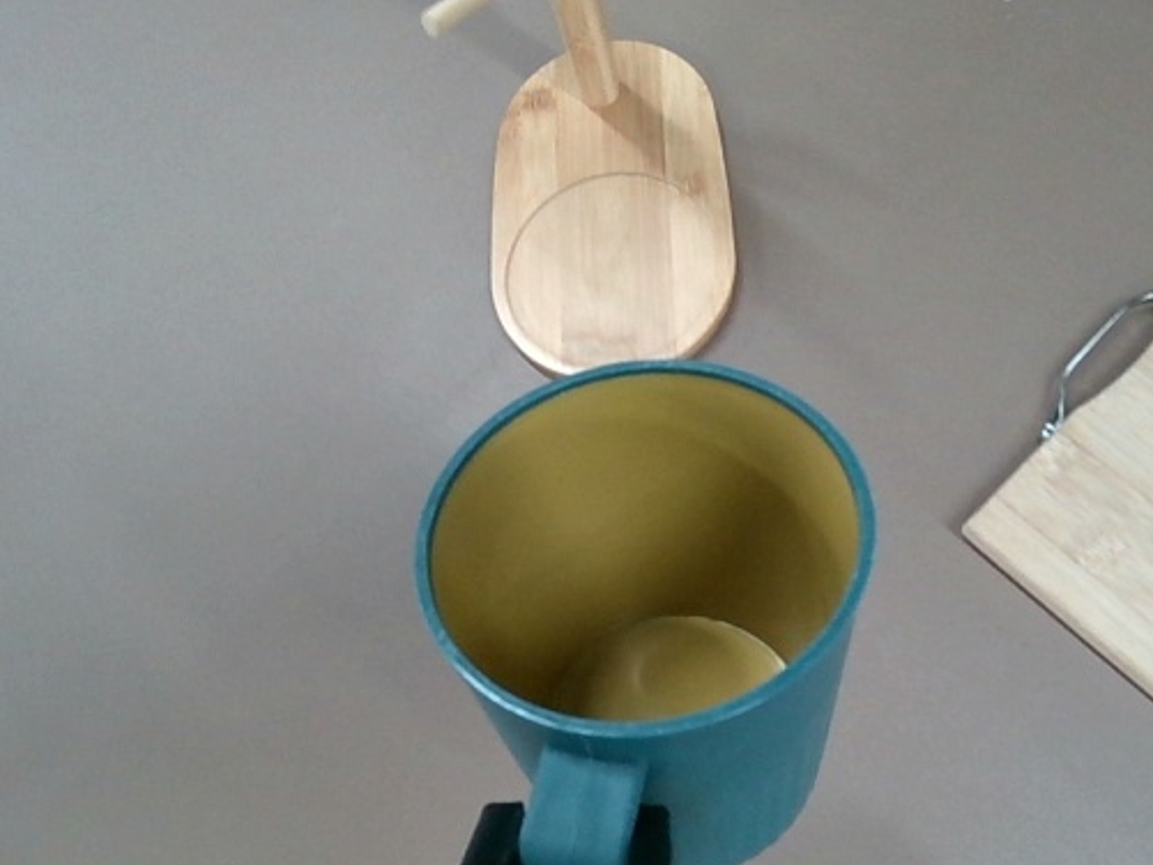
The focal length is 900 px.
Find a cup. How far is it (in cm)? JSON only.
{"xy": [645, 544], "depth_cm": 22.3}
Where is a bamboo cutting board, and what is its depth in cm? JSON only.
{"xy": [1144, 523], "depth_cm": 41.1}
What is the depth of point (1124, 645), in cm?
40.2
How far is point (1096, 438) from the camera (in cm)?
42.3
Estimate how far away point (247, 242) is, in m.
0.551
